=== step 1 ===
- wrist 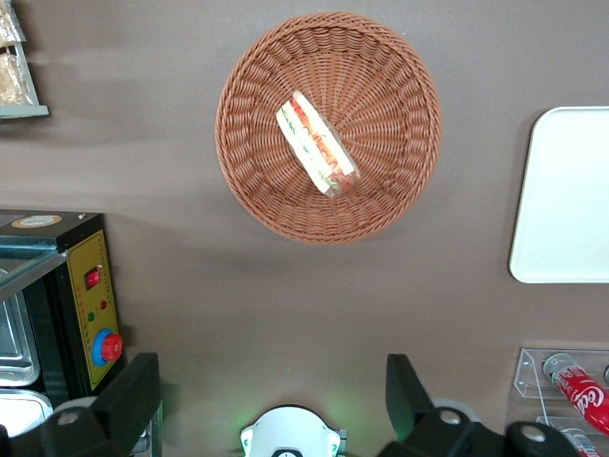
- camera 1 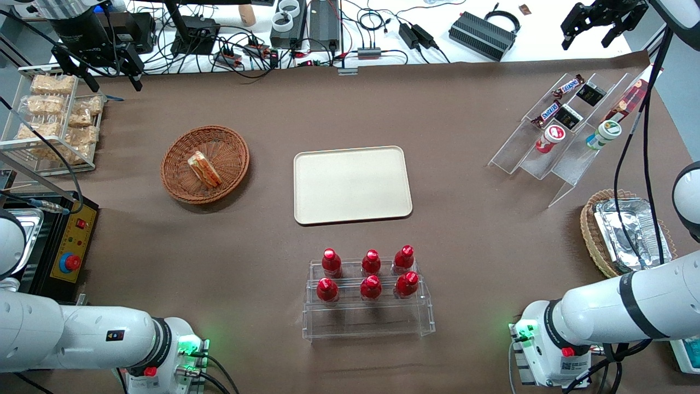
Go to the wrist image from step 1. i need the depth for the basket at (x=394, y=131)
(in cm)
53.9
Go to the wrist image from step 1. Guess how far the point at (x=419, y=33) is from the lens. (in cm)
51.3
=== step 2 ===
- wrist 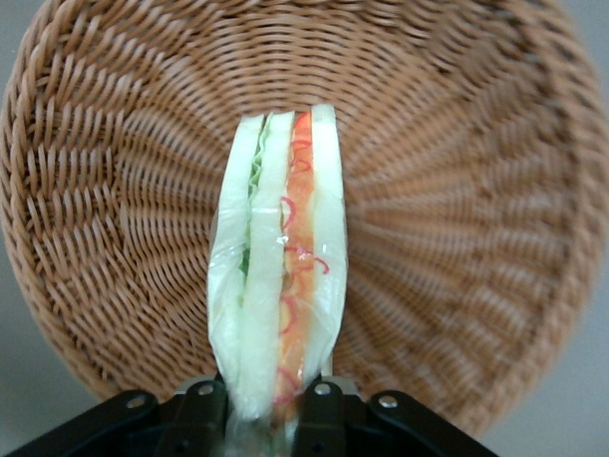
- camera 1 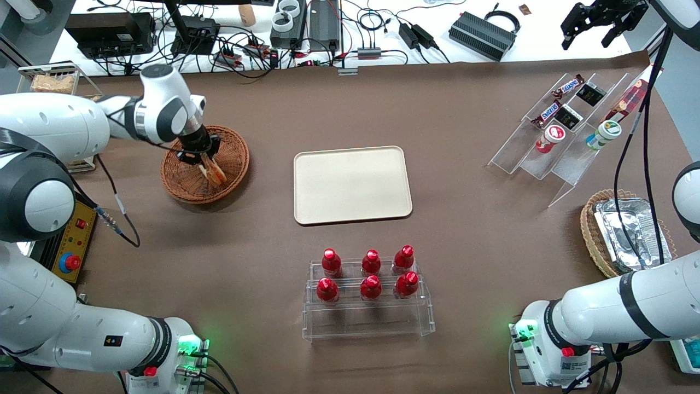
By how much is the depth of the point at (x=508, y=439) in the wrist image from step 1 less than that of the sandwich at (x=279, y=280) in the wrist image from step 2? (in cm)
4.4
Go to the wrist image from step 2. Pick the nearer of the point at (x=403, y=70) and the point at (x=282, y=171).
point at (x=282, y=171)
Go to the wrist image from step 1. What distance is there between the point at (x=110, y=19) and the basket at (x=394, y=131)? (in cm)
41.3
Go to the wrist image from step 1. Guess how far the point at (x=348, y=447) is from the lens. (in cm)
74.0
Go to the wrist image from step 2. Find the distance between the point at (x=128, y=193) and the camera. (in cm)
23.3
